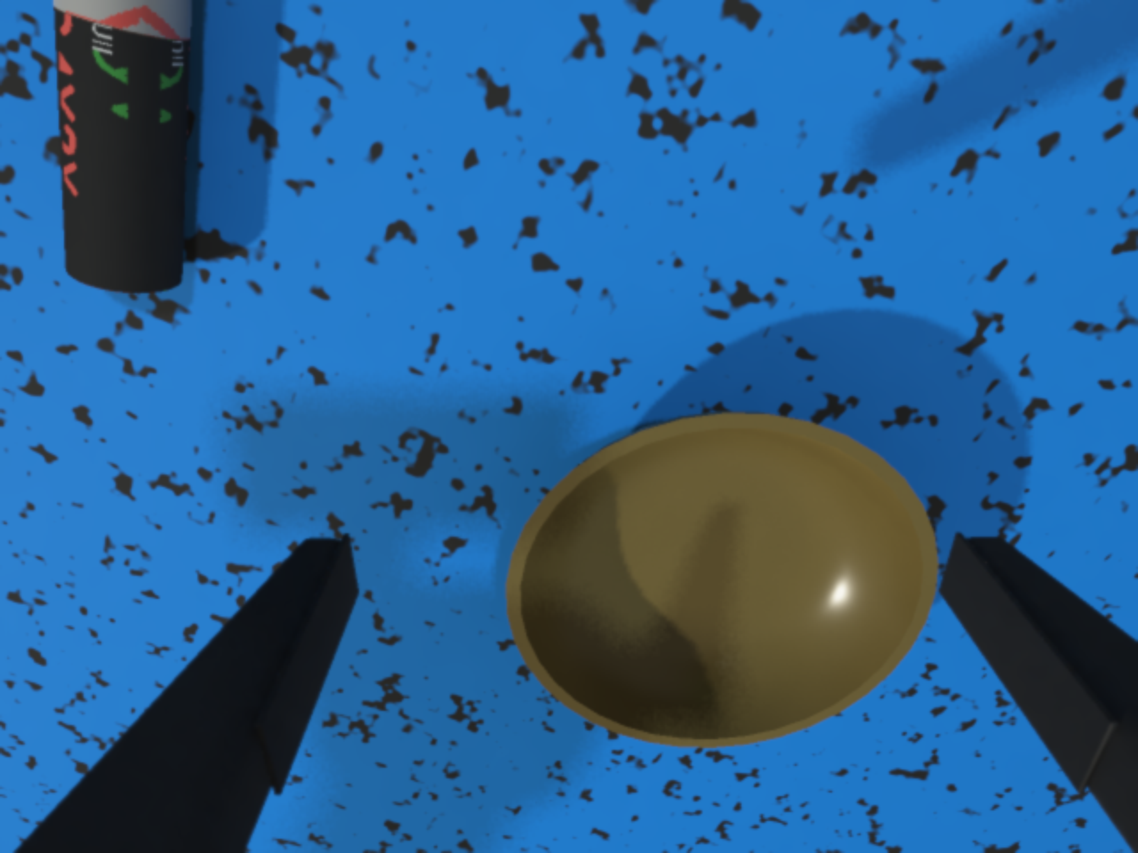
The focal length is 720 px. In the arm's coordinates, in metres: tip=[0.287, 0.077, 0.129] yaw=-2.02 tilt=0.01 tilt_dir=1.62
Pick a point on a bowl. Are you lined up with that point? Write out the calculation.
Bowl: pixel (721, 580)
Where the gripper would land: (621, 353)
Offset right in the image ≈ 0.025 m
Offset up in the image ≈ -0.056 m
Image right, in the arm's axes = (cos(yaw), sin(yaw)) = (cos(-2.02), sin(-2.02)) = (-0.434, -0.901)
Image up, in the arm's axes = (-sin(yaw), cos(yaw)) = (0.901, -0.434)
Move = offset right × image right + offset up × image up = 0.025 × (-0.434, -0.901) + (-0.056) × (0.901, -0.434) = (-0.061, 0.002) m
Goal = tip + move = (0.287, 0.077) + (-0.061, 0.002) = (0.226, 0.079) m
Length of the move = √((-0.061)² + 0.002²) = 0.061 m
Lined up (within 0.02 m)? 0.061 ≥ 0.02, so no
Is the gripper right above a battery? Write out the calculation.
Battery: pixel (123, 139)
Where the gripper would land: (621, 353)
Offset right in the image ≈ -0.081 m
Offset up in the image ≈ 0.043 m
Image right, in the arm's axes = (cos(yaw), sin(yaw)) = (cos(-2.02), sin(-2.02)) = (-0.434, -0.901)
Image up, in the arm's axes = (-sin(yaw), cos(yaw)) = (0.901, -0.434)
Move = offset right × image right + offset up × image up = -0.081 × (-0.434, -0.901) + 0.043 × (0.901, -0.434) = (0.074, 0.054) m
Goal = tip + move = (0.287, 0.077) + (0.074, 0.054) = (0.361, 0.131) m
Length of the move = √(0.074² + 0.054²) = 0.092 m
Lined up (within 0.02 m)? 0.092 ≥ 0.02, so no
